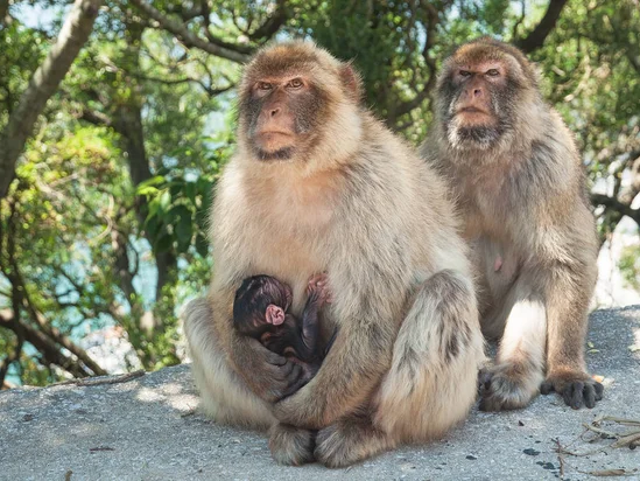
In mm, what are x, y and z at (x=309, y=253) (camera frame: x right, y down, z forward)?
(-46, 58, 3896)

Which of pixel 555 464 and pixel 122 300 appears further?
pixel 122 300

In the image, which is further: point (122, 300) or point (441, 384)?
point (122, 300)

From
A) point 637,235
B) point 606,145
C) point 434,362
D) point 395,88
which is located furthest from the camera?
point 637,235

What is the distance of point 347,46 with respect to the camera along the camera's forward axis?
7.28 meters

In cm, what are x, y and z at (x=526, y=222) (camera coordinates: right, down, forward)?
(109, -10, 474)

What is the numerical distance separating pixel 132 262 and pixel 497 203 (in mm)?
7677

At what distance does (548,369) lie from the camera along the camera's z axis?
4.62 meters

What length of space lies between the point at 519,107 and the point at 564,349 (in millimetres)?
1277

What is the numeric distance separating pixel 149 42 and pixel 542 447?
28.6ft

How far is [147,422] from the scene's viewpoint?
4.48 m

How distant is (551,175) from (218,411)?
2.10 metres

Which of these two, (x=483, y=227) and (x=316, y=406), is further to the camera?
(x=483, y=227)

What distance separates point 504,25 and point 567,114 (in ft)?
6.89

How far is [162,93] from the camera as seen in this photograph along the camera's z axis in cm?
1077

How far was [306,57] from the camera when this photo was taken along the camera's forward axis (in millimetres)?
3845

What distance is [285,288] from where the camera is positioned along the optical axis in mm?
3985

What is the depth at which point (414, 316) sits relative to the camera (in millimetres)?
3742

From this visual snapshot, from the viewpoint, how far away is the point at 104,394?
16.3 ft

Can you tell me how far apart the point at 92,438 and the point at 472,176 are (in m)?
2.38

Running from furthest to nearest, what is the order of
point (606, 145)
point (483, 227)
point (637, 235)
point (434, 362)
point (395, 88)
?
point (637, 235) → point (606, 145) → point (395, 88) → point (483, 227) → point (434, 362)

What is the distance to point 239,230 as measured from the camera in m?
4.00

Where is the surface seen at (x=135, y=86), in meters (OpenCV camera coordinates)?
(-2.05, -1.71, 9.98)
